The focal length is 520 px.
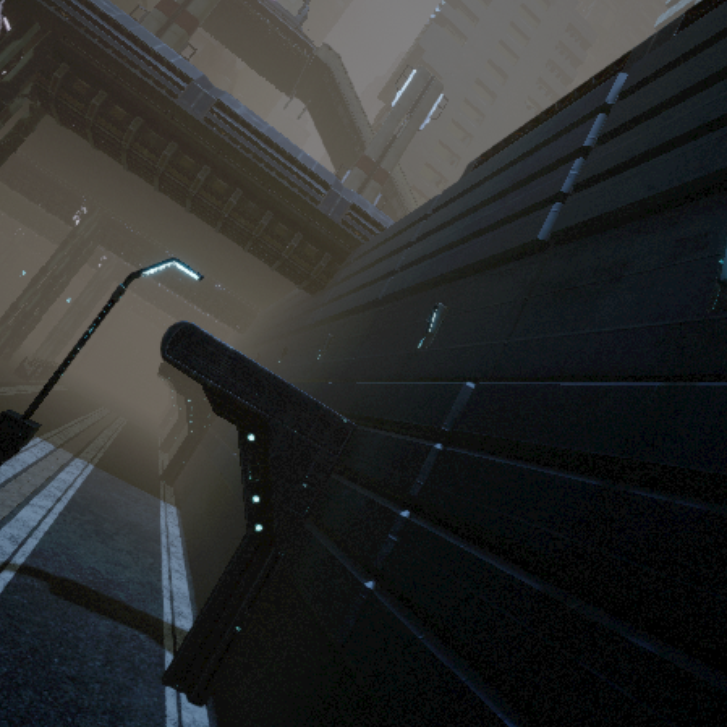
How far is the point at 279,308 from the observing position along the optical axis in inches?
1172

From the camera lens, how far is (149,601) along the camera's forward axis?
1102 centimetres

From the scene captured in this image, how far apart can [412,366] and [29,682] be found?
6.92 meters

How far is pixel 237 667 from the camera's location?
8.63 m

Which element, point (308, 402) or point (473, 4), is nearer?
point (308, 402)

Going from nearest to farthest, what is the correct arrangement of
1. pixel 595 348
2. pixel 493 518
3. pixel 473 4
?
pixel 493 518 → pixel 595 348 → pixel 473 4

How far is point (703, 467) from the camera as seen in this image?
362 centimetres

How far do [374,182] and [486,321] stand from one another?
1050 inches

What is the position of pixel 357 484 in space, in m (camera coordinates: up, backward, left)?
(-1.90, -8.31, 0.10)

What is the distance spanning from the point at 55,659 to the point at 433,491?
228 inches

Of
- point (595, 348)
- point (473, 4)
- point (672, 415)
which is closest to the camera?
point (672, 415)

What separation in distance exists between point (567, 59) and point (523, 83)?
833cm

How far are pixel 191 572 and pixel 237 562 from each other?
6.65 m

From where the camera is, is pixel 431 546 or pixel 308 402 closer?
pixel 431 546

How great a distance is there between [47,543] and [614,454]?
1123cm

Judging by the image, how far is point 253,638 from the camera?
8.72 meters

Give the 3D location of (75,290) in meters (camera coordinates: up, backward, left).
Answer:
(9.81, -68.49, 38.30)

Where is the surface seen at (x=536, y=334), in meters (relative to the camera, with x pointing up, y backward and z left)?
(0.39, -6.62, -2.22)

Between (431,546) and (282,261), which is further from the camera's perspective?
(282,261)

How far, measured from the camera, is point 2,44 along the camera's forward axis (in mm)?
16438

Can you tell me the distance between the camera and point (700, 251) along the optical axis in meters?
5.01

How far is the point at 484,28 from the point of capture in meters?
53.9

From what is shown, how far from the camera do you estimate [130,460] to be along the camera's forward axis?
84.4 ft
